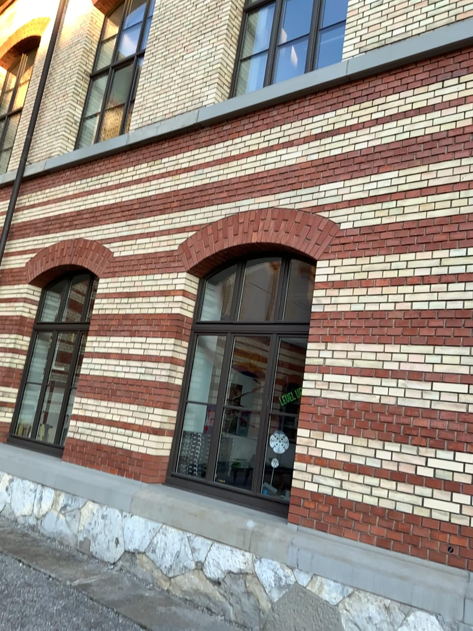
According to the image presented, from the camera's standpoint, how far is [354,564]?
12.8 feet

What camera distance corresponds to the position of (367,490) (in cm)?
408

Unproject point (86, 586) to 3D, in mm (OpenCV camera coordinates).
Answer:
(-1302, 2420, 4562)

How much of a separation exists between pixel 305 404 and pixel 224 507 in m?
1.24

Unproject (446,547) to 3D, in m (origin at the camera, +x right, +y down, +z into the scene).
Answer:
(1.46, 1.65, 3.63)

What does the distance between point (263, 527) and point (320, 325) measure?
181cm

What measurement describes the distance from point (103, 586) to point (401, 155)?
4.62m

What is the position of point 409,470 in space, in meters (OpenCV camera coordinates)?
(1.30, 1.21, 3.93)

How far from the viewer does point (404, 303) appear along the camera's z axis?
4266 millimetres

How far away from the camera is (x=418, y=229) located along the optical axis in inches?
171

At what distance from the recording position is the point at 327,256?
15.9ft

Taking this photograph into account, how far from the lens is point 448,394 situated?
387 cm

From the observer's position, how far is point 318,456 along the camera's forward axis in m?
4.41

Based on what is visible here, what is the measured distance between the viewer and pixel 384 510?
3951mm

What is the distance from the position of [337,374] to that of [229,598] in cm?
210

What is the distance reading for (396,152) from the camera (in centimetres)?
470

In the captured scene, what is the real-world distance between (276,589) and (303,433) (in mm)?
1238
